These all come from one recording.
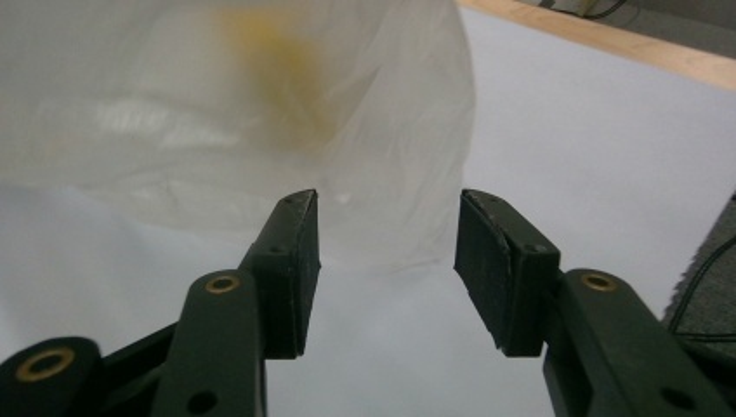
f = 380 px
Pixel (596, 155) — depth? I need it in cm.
26.1 cm.
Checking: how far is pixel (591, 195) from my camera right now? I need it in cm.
24.4 cm.
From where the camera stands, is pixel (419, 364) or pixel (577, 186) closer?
Pixel (419, 364).
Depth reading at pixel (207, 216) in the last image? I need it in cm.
28.6 cm.
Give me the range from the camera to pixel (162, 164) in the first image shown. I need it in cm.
32.7 cm.
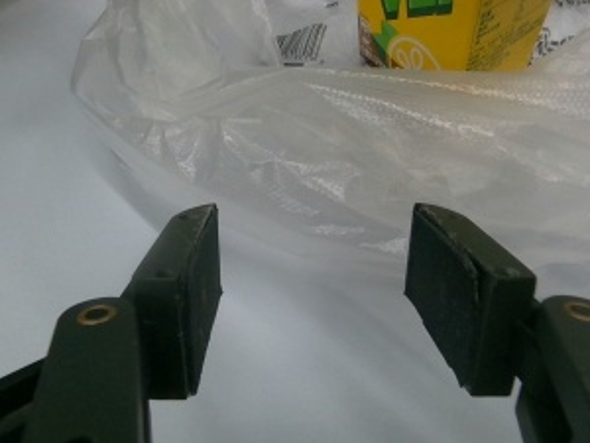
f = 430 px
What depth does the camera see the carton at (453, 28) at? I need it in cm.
14.4 cm.
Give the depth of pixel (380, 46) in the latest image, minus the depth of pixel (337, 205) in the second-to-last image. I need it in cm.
-8.1 cm.
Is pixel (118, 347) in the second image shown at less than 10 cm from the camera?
Yes.
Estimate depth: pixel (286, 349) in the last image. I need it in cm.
15.2 cm.
